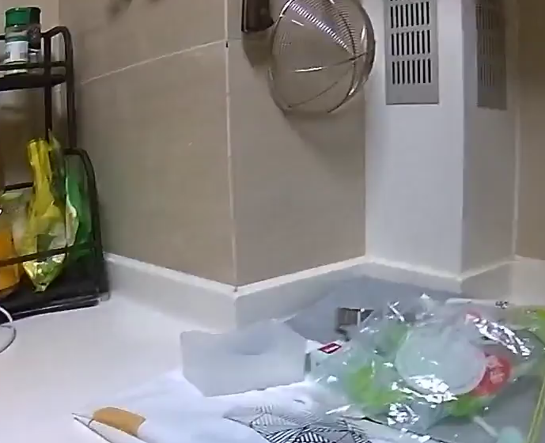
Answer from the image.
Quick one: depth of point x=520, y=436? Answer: 0.391 m
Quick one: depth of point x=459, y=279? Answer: 0.705 m
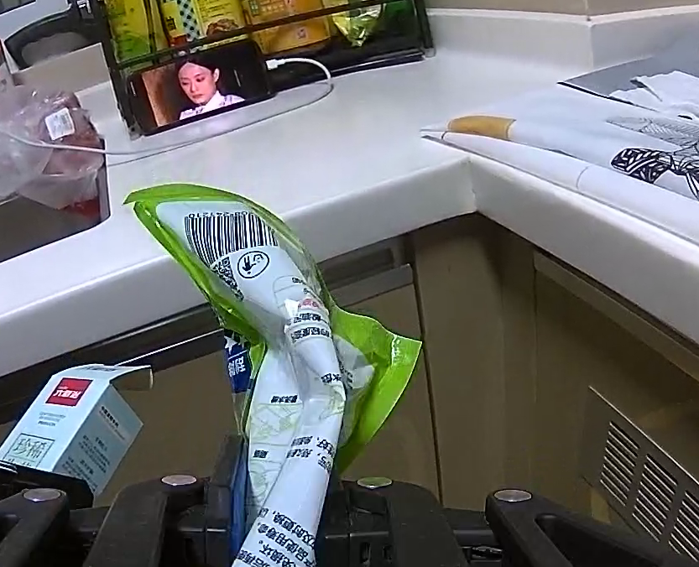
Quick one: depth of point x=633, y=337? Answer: 0.331 m
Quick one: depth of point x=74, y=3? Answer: 0.845 m
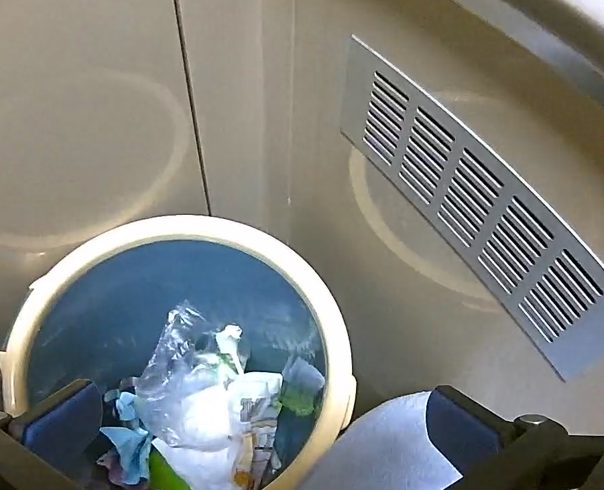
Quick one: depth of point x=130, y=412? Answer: 0.511 m
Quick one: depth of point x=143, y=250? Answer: 0.463 m
